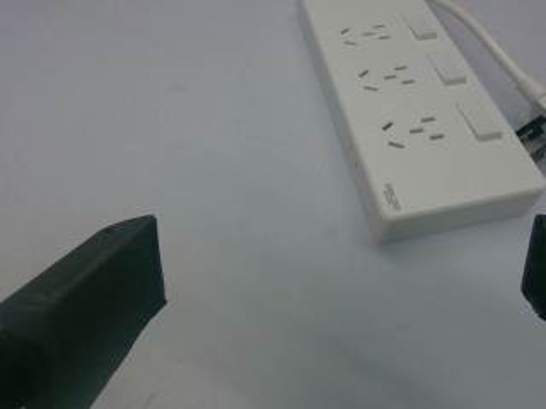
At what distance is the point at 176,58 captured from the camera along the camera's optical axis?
0.285 metres

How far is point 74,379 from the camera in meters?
0.066

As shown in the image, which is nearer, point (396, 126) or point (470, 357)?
point (470, 357)

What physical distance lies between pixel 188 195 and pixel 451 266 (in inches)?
5.76

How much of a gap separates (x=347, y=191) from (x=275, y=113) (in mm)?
76

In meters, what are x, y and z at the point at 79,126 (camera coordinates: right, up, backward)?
(-0.126, 0.051, -0.254)

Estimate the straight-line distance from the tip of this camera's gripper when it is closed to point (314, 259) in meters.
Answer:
0.079

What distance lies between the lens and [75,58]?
0.295 meters

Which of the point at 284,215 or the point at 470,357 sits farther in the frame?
the point at 284,215

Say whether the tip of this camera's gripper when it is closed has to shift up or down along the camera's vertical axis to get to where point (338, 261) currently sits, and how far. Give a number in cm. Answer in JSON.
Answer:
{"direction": "down", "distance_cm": 2.2}

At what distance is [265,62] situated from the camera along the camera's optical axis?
0.274 m

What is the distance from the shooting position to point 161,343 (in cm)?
17.3

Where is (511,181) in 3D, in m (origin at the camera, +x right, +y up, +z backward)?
(0.117, 0.011, -0.171)

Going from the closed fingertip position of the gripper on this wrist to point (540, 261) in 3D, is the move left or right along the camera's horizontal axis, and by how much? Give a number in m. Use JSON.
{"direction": "right", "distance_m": 0.042}

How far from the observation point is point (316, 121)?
23.8 cm

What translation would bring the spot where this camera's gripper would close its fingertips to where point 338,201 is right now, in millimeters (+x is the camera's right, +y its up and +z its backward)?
(18, 8, -93)

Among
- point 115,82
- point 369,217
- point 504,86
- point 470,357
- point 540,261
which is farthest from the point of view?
point 115,82

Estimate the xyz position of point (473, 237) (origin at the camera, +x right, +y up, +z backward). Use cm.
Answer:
(10.4, -1.7, -18.4)

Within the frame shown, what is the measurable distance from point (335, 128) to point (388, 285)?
0.105 metres

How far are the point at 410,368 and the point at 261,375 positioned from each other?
64mm

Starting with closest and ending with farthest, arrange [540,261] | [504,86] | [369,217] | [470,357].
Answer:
[540,261] → [470,357] → [369,217] → [504,86]

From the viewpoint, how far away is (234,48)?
0.286 m

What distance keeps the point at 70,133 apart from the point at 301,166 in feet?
0.500

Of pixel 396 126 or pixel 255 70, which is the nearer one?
pixel 396 126

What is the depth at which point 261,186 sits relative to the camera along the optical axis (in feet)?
0.704

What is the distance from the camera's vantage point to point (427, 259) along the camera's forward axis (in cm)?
18.0
